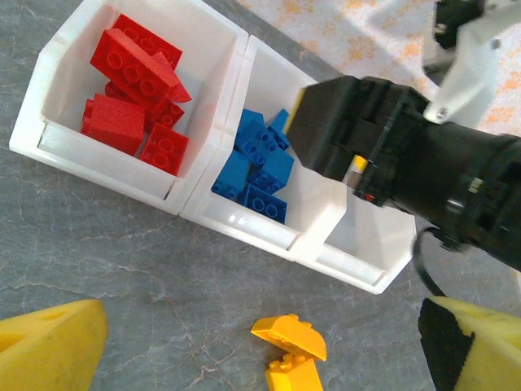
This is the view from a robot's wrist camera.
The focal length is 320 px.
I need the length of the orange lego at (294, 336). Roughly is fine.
Around 6 centimeters, longest side.
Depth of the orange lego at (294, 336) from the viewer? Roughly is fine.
Somewhere near 27 centimeters.
